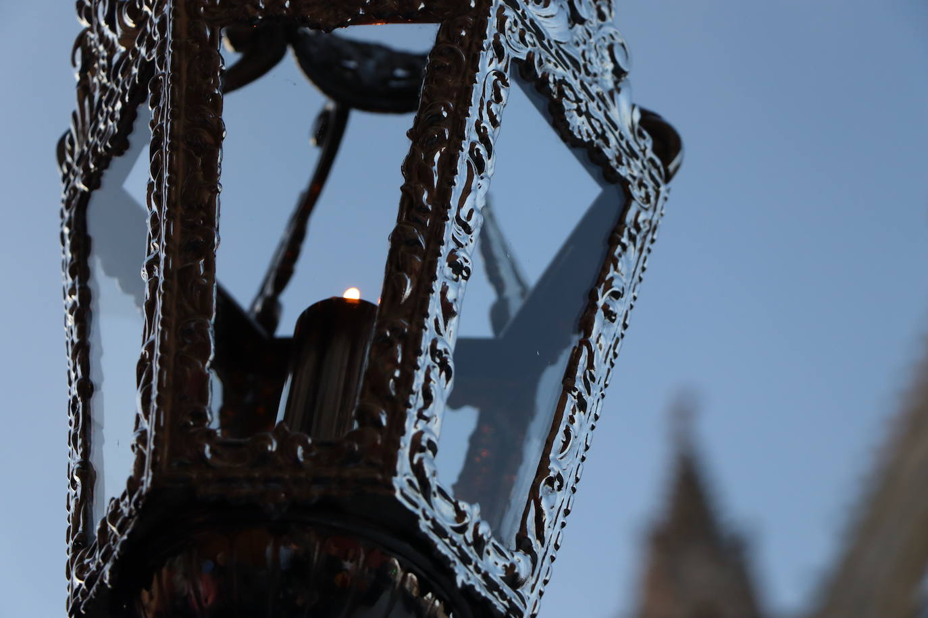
Operator: how far away is the lit candle from the camera in this shot
Roughly is fine. Reply in plain English.
Robot: Around 118 cm.
Operator: Give the 3D distance separating the surface at (354, 81) and the lit candle @ (327, 365). Roughly is fine. Reply in plain English.
Robot: I get 43 cm.
Operator: What's the distance between the surface at (212, 53) and the surface at (322, 322)? Roughly is fine. Reply in plain English.
Robot: Around 17 cm.
Operator: From the camera's viewpoint, is the surface at (261, 463) closer in than the surface at (354, 81)? Answer yes or no.
Robot: yes
Operator: Depth to the surface at (322, 322), please. Roughly is fine. Reply in plain English.
Robot: Somewhere near 120 cm.
Operator: Distance of the surface at (212, 53) from the lens? Roughly is fine. Reply in plain English.
Robot: Its depth is about 117 cm.
